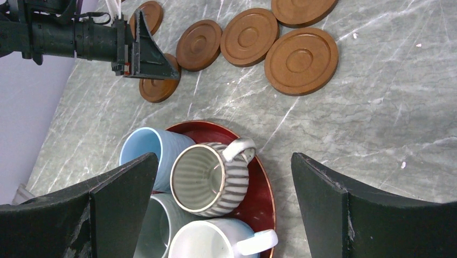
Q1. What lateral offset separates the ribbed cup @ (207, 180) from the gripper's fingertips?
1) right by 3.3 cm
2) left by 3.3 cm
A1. 2) left by 3.3 cm

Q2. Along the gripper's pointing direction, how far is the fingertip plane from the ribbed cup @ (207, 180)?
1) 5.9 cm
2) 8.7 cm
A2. 2) 8.7 cm

